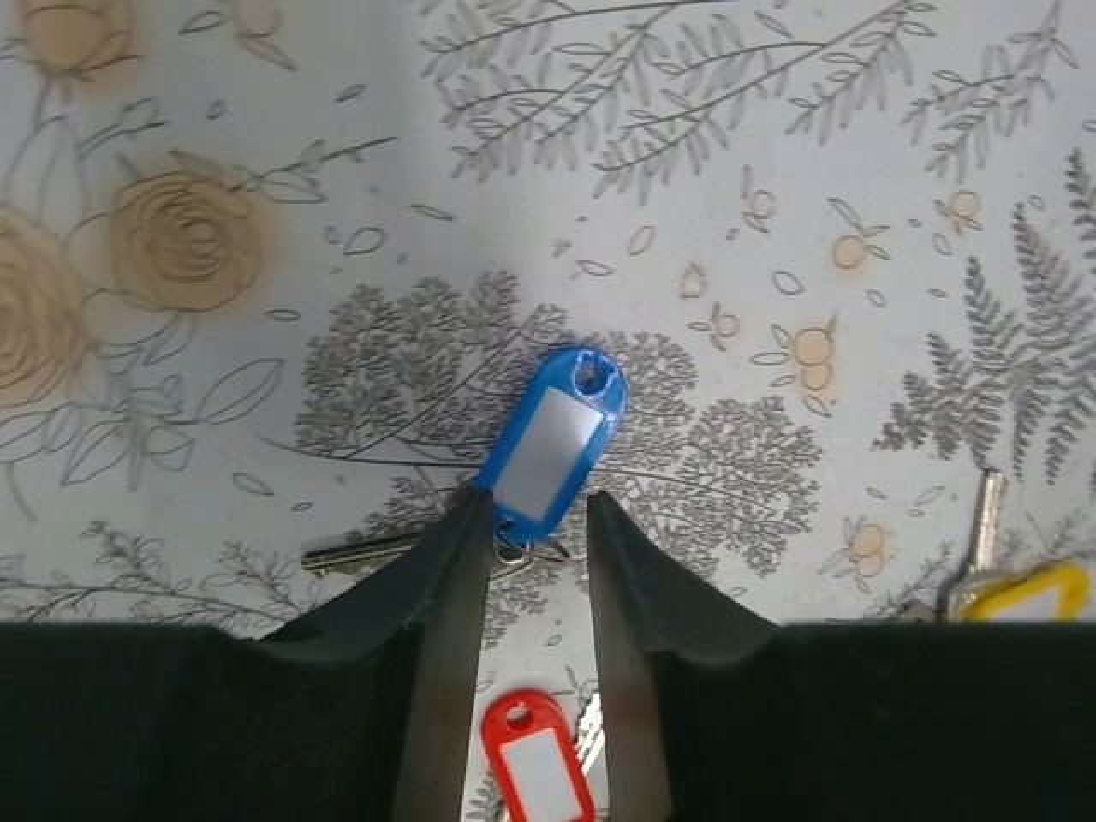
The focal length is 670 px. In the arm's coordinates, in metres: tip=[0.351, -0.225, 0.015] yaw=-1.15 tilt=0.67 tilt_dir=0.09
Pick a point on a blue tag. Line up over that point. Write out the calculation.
Blue tag: at (557, 432)
Going straight down, the gripper lands at: (532, 498)
Error right in the image ≈ 0.006 m
Error up in the image ≈ 0.015 m
Image right, in the arm's axes = (cos(yaw), sin(yaw)) = (cos(-1.15), sin(-1.15)) = (0.408, -0.913)
Image up, in the arm's axes = (-sin(yaw), cos(yaw)) = (0.913, 0.408)
Move = error right * image right + error up * image up = 0.006 * (0.408, -0.913) + 0.015 * (0.913, 0.408) = (0.016, 0.001) m
Target = tip + move = (0.351, -0.225) + (0.016, 0.001) = (0.367, -0.224) m
Distance to move = sqrt(0.016^2 + 0.001^2) = 0.016 m
Lined up to begin with (within 0.02 m)? 0.016 < 0.02, so yes
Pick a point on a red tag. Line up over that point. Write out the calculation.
Red tag: at (526, 737)
Going straight down, the gripper lands at: (532, 498)
Error right in the image ≈ -0.003 m
Error up in the image ≈ -0.067 m
Image right, in the arm's axes = (cos(yaw), sin(yaw)) = (cos(-1.15), sin(-1.15)) = (0.408, -0.913)
Image up, in the arm's axes = (-sin(yaw), cos(yaw)) = (0.913, 0.408)
Move = error right * image right + error up * image up = -0.003 * (0.408, -0.913) + (-0.067) * (0.913, 0.408) = (-0.062, -0.025) m
Target = tip + move = (0.351, -0.225) + (-0.062, -0.025) = (0.289, -0.250) m
Distance to move = sqrt((-0.062)^2 + (-0.025)^2) = 0.067 m
Lined up to begin with (within 0.02 m)? 0.067 >= 0.02, so no
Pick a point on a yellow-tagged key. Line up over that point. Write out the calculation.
Yellow-tagged key: at (1052, 595)
Going straight down, the gripper lands at: (532, 498)
Error right in the image ≈ 0.162 m
Error up in the image ≈ -0.047 m
Image right, in the arm's axes = (cos(yaw), sin(yaw)) = (cos(-1.15), sin(-1.15)) = (0.408, -0.913)
Image up, in the arm's axes = (-sin(yaw), cos(yaw)) = (0.913, 0.408)
Move = error right * image right + error up * image up = 0.162 * (0.408, -0.913) + (-0.047) * (0.913, 0.408) = (0.023, -0.167) m
Target = tip + move = (0.351, -0.225) + (0.023, -0.167) = (0.374, -0.392) m
Distance to move = sqrt(0.023^2 + (-0.167)^2) = 0.169 m
Lined up to begin with (within 0.02 m)? 0.169 >= 0.02, so no
